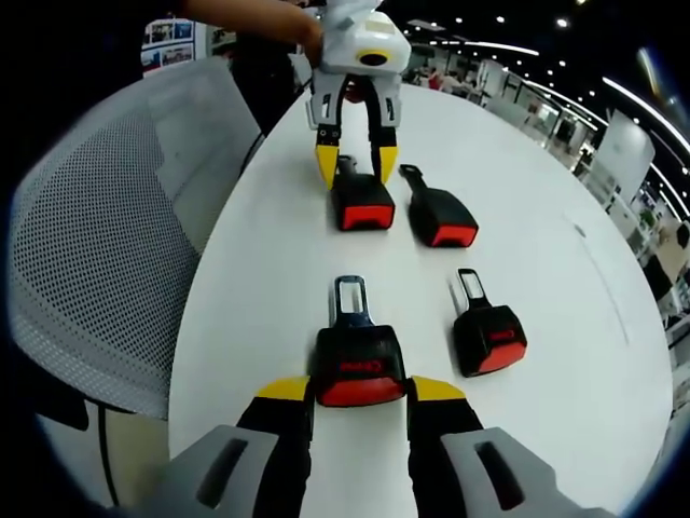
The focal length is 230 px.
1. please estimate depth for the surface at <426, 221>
21cm
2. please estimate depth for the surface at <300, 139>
35cm
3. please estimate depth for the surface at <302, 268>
19cm
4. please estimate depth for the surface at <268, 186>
26cm
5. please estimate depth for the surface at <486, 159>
40cm
